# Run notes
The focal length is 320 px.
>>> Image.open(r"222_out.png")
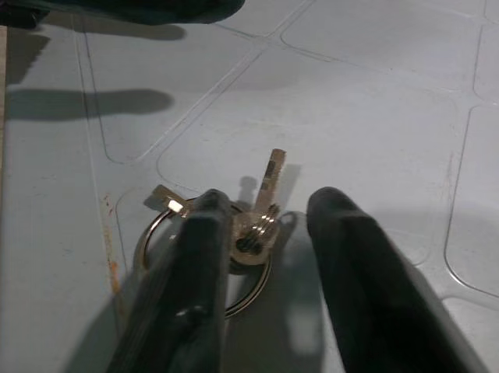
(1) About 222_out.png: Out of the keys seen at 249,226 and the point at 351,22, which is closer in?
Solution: Should be the keys seen at 249,226.
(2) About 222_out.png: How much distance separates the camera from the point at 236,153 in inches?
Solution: 5.3 inches from the camera.
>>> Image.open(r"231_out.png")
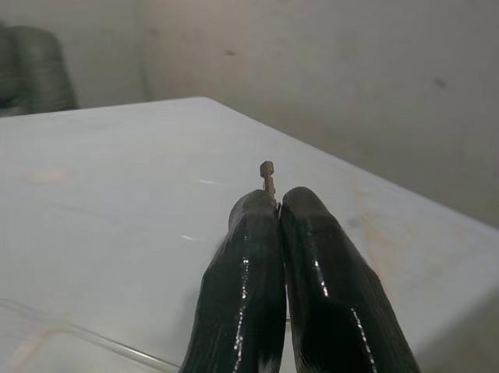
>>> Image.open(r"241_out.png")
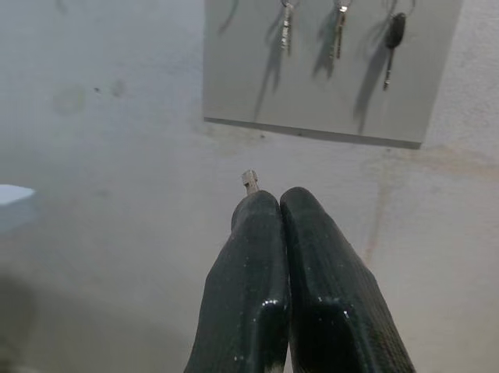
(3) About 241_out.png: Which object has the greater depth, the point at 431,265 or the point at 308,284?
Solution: The point at 431,265, I'd say.
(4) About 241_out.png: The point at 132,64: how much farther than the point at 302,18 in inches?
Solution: 3.9 inches behind.
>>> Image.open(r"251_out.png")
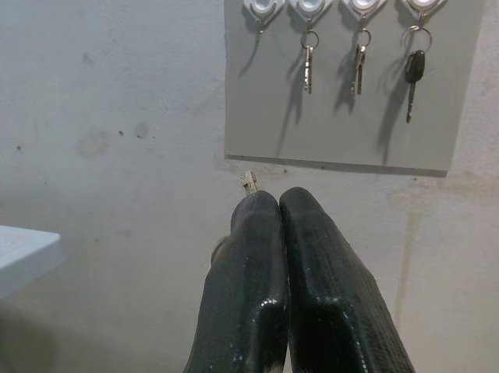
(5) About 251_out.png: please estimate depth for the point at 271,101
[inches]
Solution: Estimated at 17.0 inches.
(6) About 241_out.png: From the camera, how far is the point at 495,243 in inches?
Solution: Approximately 16.0 inches.
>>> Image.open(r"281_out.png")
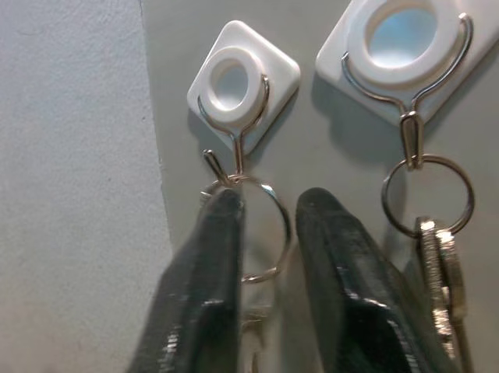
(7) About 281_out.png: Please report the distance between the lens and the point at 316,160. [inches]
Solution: Depth: 4.4 inches.
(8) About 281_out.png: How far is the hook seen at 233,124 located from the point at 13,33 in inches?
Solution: 8.8 inches or so.
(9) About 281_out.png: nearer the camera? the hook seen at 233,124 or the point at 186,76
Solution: It's the hook seen at 233,124.
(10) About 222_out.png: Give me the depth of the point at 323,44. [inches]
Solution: The camera is 7.2 inches from the point at 323,44.
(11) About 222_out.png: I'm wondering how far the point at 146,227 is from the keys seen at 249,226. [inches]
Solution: Just about 1.4 inches.
